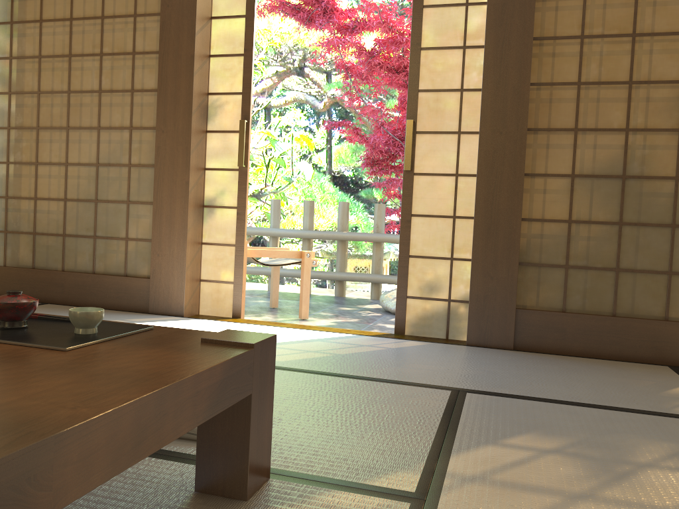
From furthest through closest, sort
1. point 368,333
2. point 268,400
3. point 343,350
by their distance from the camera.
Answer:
point 368,333
point 343,350
point 268,400

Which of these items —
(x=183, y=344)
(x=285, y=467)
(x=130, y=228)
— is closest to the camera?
(x=183, y=344)

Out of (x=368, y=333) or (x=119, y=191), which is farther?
(x=119, y=191)

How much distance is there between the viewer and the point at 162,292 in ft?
12.6

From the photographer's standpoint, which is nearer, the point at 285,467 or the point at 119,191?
the point at 285,467

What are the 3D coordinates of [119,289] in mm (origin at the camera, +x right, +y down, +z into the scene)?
(-1488, 239, 3969)

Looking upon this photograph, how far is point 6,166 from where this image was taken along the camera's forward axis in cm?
425

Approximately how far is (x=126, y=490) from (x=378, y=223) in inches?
200

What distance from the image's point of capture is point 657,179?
3106 millimetres

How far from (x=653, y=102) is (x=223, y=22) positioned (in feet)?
8.68

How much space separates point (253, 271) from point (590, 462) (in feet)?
17.1

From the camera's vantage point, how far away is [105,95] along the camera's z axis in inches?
158

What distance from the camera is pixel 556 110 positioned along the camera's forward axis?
3.23 meters

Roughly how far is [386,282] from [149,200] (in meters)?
2.90

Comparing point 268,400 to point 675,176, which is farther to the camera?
point 675,176

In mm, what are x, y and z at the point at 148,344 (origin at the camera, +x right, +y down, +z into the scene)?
(-406, 193, 1252)

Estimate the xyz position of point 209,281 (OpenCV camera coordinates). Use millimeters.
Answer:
(-875, 180, 3951)

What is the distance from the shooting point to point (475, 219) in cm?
328

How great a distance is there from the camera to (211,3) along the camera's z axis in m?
3.88

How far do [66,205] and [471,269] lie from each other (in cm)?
281

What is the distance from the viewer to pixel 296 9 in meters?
7.21

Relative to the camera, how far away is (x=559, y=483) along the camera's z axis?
1.47m

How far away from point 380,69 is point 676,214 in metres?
3.76
